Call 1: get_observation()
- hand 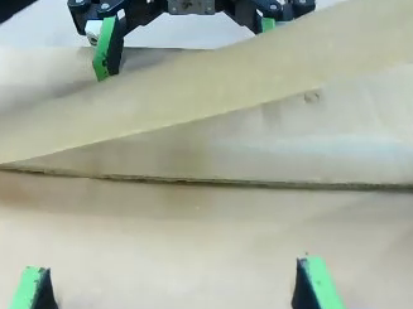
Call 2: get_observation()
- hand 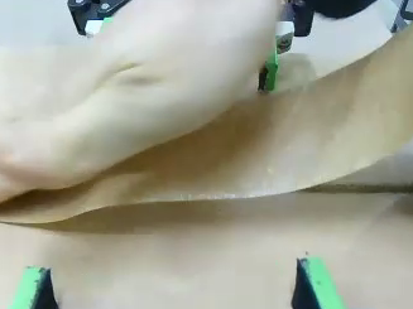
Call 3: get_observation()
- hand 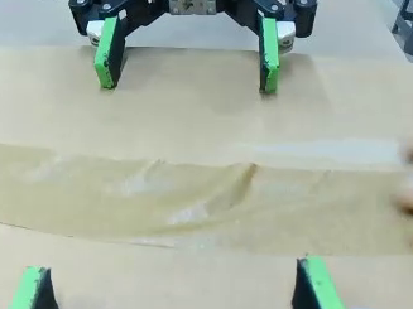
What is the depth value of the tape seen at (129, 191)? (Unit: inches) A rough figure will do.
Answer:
About 8 in
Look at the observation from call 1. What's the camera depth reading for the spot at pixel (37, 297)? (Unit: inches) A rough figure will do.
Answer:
About 5 in
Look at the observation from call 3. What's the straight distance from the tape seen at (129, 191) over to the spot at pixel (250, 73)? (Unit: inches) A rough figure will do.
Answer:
About 5 in
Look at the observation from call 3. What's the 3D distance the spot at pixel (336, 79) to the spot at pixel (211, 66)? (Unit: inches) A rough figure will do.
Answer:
About 3 in
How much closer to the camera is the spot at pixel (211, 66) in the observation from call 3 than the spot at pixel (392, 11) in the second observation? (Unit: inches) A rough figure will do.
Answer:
93 in
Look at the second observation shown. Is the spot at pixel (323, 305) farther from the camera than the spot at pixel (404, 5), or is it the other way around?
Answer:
The spot at pixel (404, 5)
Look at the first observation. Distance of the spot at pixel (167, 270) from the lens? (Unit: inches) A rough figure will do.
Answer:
About 6 in
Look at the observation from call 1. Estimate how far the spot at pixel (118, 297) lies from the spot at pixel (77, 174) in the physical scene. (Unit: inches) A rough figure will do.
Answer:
About 3 in
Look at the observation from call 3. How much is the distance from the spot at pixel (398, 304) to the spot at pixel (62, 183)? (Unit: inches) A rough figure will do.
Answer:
About 6 in
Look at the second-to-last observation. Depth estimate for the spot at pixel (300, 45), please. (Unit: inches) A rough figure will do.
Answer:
About 21 in
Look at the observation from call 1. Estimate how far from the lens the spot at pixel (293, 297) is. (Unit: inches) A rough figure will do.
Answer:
About 6 in
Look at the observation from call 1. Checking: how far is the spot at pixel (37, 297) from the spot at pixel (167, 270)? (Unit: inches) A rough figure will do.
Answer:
About 2 in
